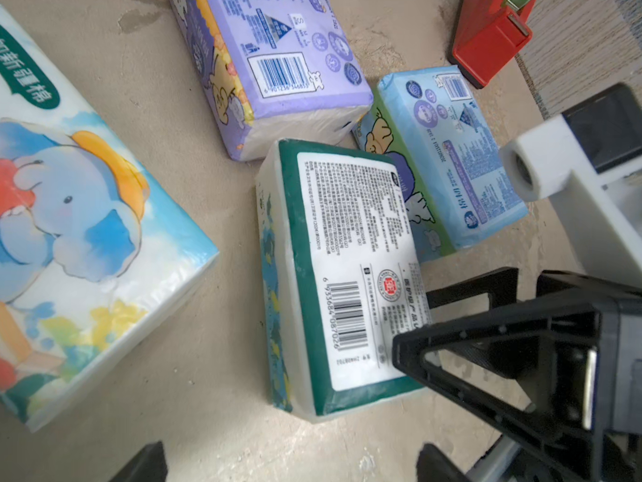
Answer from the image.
What's the lateral misalignment of the red tape dispenser relative to the jaws? (in meters) A rough figure will do.
=> Right 0.21 m
What is the up/down distance the TCP must travel in the tool frame to align with the red tape dispenser? (in meters) A rough figure will do.
=> Up 0.14 m
How far in the gripper's pointing direction does the red tape dispenser lie beyond the fingertips? (in meters) A rough figure will do.
=> Roughly 0.32 m
